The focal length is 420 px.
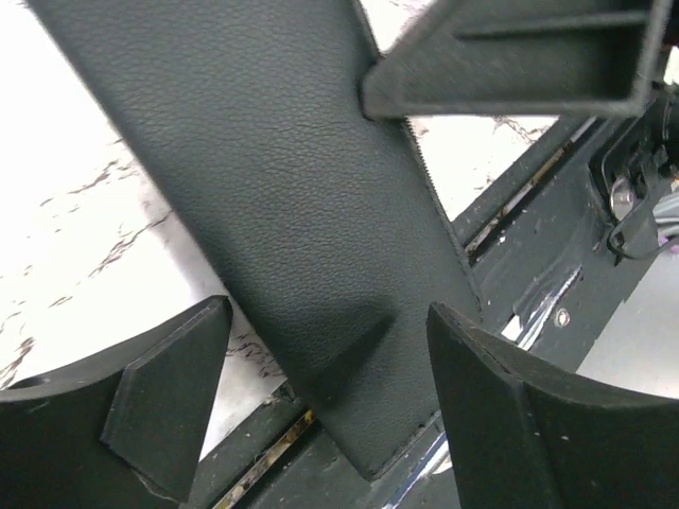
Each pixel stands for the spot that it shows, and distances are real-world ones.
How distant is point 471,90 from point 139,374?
0.121m

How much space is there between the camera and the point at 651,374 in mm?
343

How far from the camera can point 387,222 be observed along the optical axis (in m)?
0.156

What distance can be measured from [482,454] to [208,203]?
0.101 meters

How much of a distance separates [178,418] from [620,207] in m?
0.305

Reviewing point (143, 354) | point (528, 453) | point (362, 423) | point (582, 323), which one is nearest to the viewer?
point (528, 453)

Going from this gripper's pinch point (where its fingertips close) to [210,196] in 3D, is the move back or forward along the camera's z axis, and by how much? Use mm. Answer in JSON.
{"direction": "back", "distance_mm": 21}

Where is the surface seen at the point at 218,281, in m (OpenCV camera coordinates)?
(-0.045, 0.008, 0.152)

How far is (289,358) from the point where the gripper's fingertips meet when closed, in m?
0.021

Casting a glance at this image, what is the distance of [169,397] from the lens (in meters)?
0.099

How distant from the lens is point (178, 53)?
117 millimetres

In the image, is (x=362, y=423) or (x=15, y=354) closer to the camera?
(x=15, y=354)

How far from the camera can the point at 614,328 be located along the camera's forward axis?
30.4 cm

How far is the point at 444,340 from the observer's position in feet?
0.410

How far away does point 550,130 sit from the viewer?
254mm

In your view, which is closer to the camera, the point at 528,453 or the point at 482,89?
the point at 528,453

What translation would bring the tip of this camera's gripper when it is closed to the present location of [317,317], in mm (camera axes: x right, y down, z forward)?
(-2, 2, 0)

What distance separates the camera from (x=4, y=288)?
0.119 metres

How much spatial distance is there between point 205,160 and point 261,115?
0.022 m

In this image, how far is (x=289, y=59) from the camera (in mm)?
130

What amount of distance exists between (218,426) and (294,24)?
14.3 cm

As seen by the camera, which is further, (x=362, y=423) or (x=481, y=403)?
(x=362, y=423)

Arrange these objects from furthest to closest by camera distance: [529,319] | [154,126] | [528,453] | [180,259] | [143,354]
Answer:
[529,319] → [180,259] → [154,126] → [143,354] → [528,453]

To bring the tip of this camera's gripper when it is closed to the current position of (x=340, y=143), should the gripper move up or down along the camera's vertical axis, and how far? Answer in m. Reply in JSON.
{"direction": "up", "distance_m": 0.058}

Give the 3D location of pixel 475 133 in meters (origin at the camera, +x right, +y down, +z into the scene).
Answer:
(0.070, -0.066, 0.216)

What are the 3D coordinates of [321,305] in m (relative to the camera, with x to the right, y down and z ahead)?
(-0.007, 0.017, 0.149)
